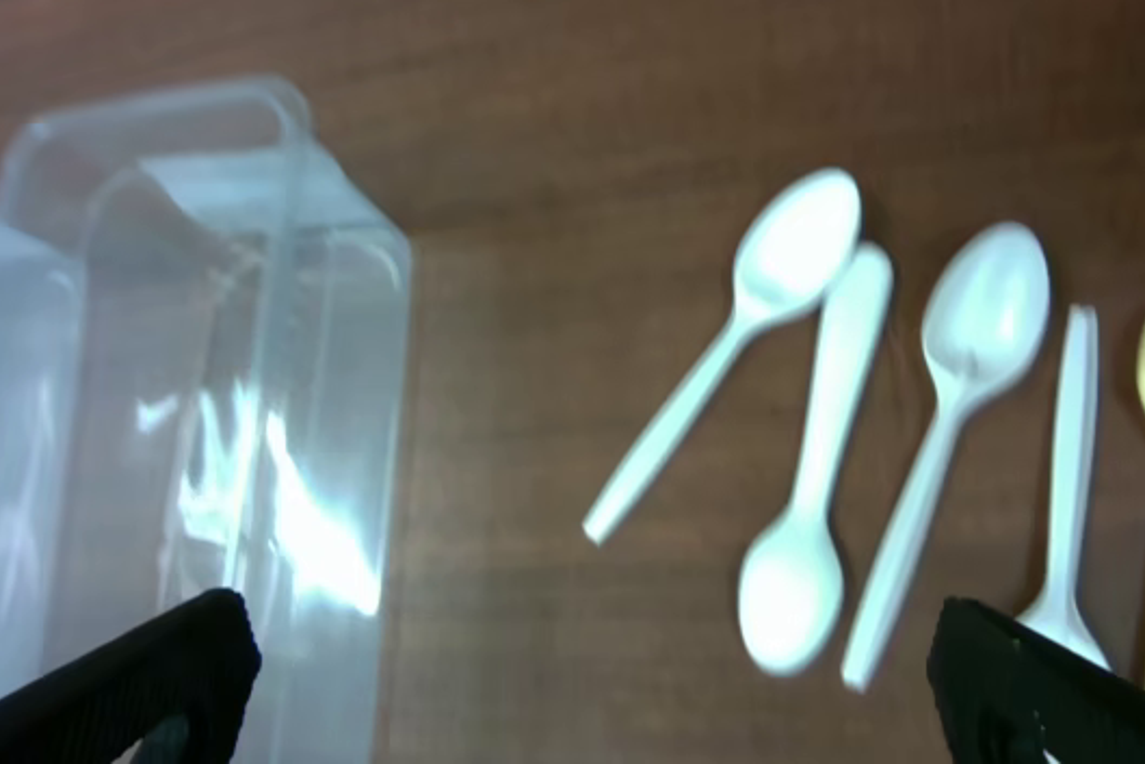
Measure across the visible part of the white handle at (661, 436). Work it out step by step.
Physical size: about 10.3 cm
Edges: (589, 535), (745, 323)
Size in pixels = sqrt((745 - 589)^2 + (535 - 323)^2) = 263 px
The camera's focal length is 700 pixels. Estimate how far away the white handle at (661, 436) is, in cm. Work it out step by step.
Distance from the camera = focal length * physical size / size in pixels = 700 * 10.3 / 263 = 27.4 cm
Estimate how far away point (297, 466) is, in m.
0.312
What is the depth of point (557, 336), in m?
0.297
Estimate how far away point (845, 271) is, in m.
0.265
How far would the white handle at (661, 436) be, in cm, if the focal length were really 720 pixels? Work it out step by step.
Distance from the camera = focal length * physical size / size in pixels = 720 * 10.3 / 263 = 28.2 cm
